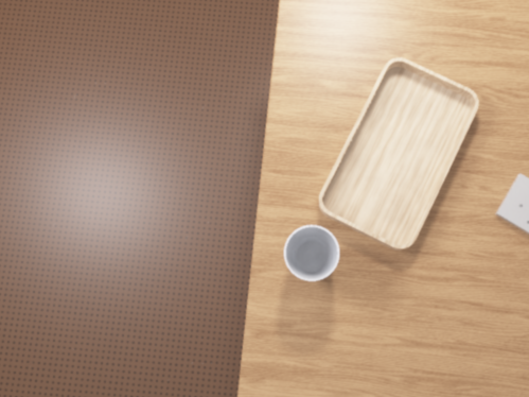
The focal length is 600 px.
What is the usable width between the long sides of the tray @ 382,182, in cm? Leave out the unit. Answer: 15
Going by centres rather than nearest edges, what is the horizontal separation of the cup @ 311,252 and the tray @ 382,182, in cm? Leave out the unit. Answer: 21
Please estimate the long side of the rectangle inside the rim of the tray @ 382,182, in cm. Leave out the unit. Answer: 27
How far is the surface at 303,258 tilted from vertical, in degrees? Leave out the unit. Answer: 89
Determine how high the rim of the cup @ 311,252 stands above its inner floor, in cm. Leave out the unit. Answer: 8
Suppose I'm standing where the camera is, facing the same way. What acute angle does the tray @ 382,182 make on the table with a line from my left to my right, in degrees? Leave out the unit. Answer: 63
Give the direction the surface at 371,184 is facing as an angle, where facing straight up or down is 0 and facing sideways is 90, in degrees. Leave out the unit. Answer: 0
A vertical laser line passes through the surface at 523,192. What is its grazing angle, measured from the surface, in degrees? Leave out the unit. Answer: 90
